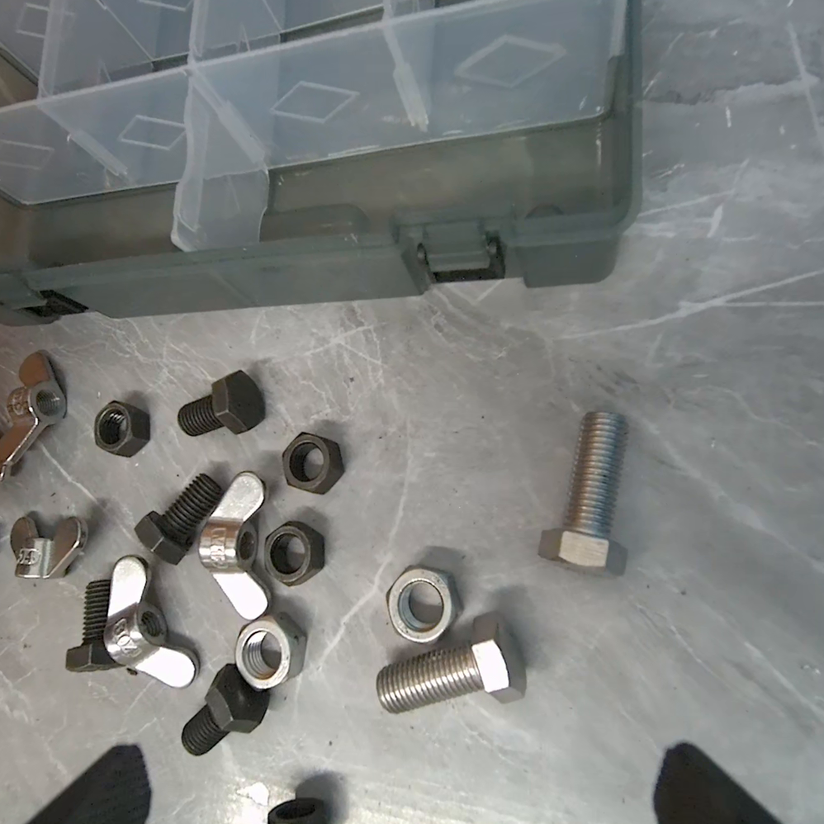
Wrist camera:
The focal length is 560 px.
Operator: Direction check: does moving the long silver screw located at (580, 545) to the large black screw located at (234, 404) mean going left or right in the image?
Robot: left
Operator: Does the black hex nut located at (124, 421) need to be pushed right or left to be horizontally centred in the photo?
Robot: right
Operator: Which direction on screen, down or up, brings the long silver screw located at (580, 545) to the black hex nut?
Robot: up
Operator: In camera depth, does carrying the long silver screw located at (580, 545) to the black hex nut take it farther from the lens or closer to the lens?
Robot: farther
Operator: As seen in the frame, should the long silver screw located at (580, 545) be carried up or down to reach the large black screw located at (234, 404)?
Robot: up
